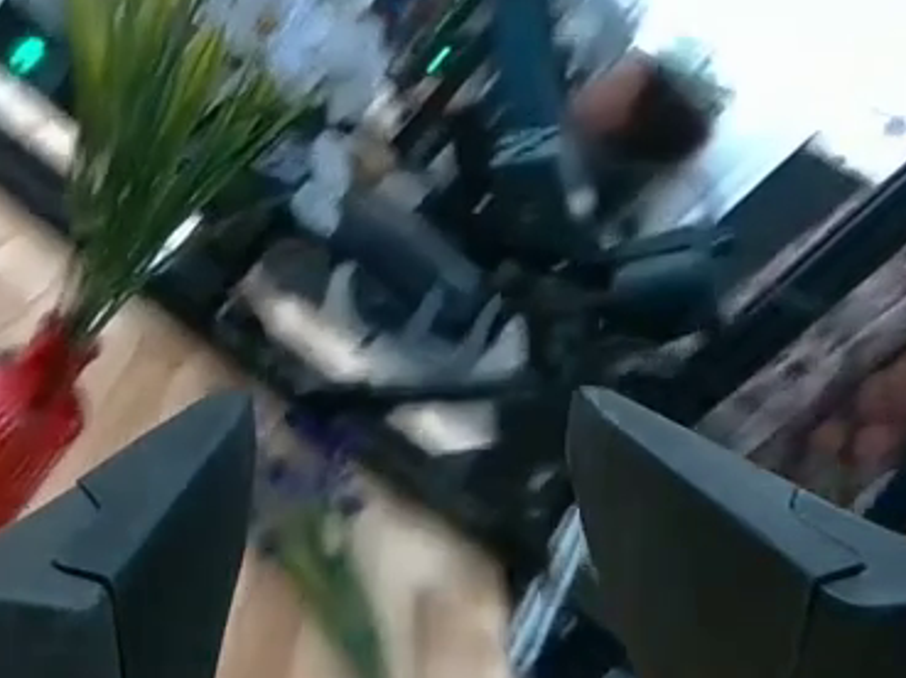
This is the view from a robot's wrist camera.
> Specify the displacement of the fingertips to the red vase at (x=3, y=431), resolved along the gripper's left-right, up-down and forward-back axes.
left 15.9 centimeters, down 11.8 centimeters, forward 20.2 centimeters
